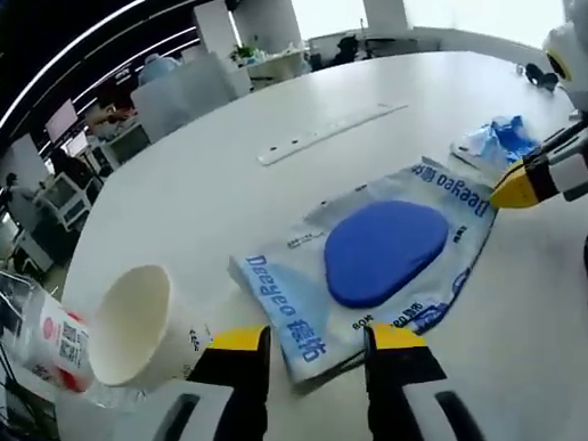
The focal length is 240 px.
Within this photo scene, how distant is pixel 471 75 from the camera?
525mm

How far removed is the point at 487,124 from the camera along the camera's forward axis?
280 mm

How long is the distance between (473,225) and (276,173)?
234 millimetres

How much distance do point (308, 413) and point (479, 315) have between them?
4.99 inches

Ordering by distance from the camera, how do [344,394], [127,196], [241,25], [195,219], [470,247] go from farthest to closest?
[241,25] → [127,196] → [195,219] → [470,247] → [344,394]

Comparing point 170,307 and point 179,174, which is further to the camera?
point 179,174

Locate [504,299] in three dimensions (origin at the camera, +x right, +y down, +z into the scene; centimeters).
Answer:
(14.7, 5.5, 11.5)

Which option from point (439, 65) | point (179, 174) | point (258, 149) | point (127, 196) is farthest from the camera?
point (439, 65)

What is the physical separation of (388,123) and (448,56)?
3.555 feet

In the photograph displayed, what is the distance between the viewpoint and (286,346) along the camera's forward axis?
12.7 centimetres

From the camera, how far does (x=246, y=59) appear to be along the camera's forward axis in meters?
2.643

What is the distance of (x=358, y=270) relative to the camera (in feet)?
0.521

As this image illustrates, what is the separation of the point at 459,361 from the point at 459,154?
0.240 m

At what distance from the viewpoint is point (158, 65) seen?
1678 millimetres

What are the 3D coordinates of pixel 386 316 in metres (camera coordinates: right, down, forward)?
(0.058, 0.060, 0.135)

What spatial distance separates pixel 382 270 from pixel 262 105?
59.3 cm

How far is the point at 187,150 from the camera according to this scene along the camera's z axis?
0.508 metres

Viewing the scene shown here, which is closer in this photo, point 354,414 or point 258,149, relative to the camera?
point 354,414

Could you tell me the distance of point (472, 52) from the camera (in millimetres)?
1023

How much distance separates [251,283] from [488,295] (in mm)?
169

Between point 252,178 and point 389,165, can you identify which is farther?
point 252,178

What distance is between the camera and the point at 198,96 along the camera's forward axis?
92.4cm

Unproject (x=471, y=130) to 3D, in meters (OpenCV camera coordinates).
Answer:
(0.268, -0.141, 0.277)
